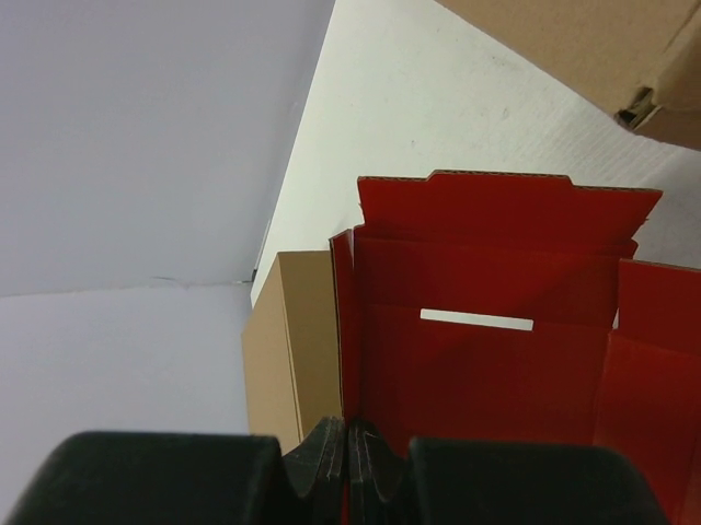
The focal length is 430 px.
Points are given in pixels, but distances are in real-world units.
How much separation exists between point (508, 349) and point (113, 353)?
78.2 cm

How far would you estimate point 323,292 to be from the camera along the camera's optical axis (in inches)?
14.30

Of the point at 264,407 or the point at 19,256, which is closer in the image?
the point at 264,407

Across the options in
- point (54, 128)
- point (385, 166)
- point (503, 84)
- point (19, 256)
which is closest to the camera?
point (503, 84)

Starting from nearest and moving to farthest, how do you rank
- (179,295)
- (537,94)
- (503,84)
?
(537,94), (503,84), (179,295)

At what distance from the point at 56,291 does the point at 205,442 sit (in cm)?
83.9

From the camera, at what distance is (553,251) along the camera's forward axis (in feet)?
0.422

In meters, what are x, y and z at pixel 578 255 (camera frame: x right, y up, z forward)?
(0.069, 0.002, 0.128)

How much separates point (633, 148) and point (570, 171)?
0.028 meters

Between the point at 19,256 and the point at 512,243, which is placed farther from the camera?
the point at 19,256

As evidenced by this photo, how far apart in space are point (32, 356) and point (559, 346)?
0.849 meters

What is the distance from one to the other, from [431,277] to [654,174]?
83mm

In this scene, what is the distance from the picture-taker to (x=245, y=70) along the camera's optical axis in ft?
1.491

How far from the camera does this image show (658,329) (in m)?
0.122

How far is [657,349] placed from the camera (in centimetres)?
12.3

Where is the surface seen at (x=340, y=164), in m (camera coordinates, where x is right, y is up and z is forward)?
(-0.008, 0.098, 0.436)

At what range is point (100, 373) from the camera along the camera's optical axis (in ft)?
2.410

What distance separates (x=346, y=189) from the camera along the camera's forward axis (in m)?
0.413

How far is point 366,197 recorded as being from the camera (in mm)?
129

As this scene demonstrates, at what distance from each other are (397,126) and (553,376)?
0.230 meters

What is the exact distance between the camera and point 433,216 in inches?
5.07

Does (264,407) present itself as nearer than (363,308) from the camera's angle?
No

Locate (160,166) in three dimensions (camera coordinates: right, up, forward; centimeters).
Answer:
(-23.6, 11.9, 54.0)
